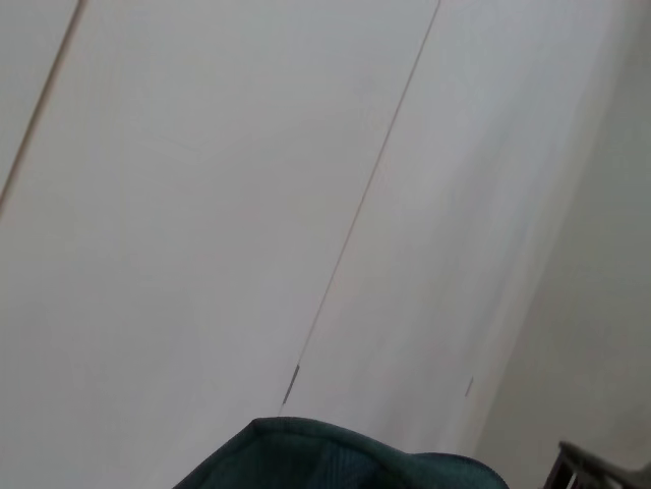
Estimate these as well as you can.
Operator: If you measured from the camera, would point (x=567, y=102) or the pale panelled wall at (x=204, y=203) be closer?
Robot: The closer one is the pale panelled wall at (x=204, y=203).
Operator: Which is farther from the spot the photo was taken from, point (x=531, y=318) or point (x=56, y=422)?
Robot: Point (x=531, y=318) sits farther back.
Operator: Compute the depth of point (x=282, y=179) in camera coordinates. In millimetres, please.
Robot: That's 501 millimeters.
